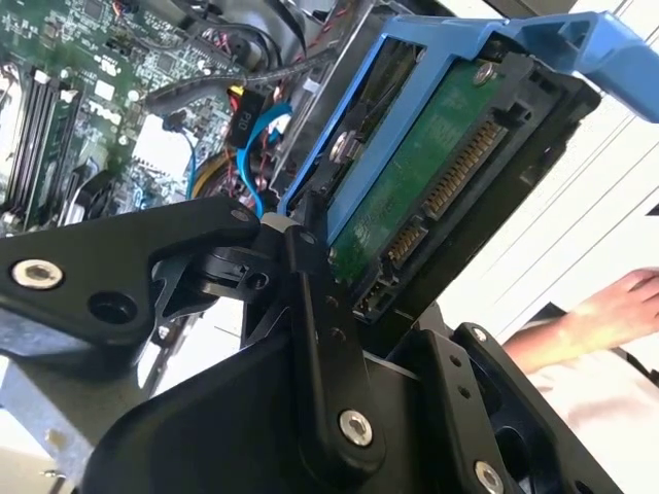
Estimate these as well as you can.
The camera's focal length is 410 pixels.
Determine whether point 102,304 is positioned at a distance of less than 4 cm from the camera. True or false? False
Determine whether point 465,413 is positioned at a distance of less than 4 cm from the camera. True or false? False
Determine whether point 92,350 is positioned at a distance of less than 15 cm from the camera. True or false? True
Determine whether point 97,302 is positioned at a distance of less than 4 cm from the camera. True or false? False
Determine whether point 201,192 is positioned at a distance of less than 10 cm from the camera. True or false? False
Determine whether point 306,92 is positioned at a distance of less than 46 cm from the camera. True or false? True
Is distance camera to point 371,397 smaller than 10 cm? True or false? True
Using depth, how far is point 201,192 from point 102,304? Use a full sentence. The real-world distance between point 201,192 and point 102,304 is approximately 25.2 cm.
